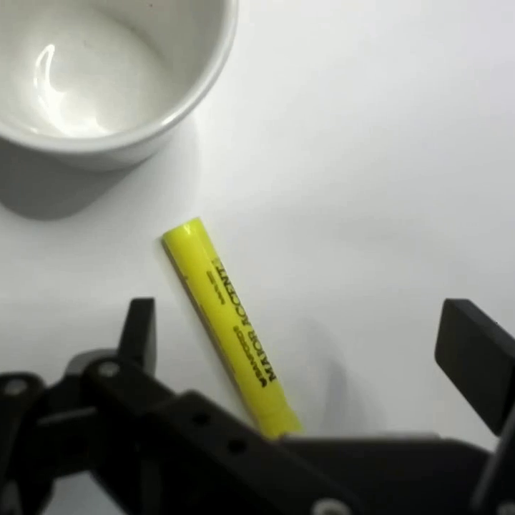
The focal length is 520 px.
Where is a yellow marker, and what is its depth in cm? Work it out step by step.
Pixel: (231, 328)
Endpoints: (212, 342), (250, 323)
Size in pixels = sqrt((250 - 212)^2 + (342 - 323)^2) = 42 px
True size ≈ 1.9 cm
Distance from the camera = focal length * true size / size in pixels = 520 * 1.9 / 42 = 23.5 cm
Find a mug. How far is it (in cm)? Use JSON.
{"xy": [75, 82], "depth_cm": 23.1}
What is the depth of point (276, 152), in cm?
24.5
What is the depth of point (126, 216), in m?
0.24
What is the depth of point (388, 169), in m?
0.25
